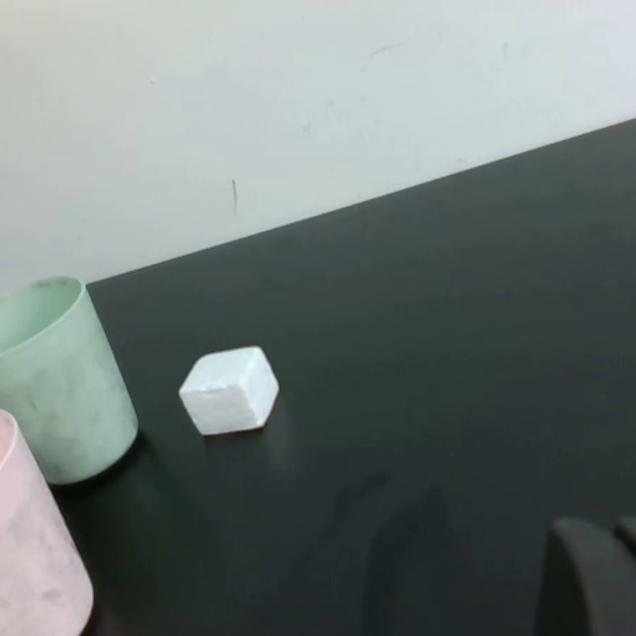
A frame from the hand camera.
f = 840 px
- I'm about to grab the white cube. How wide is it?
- 4.6 cm.
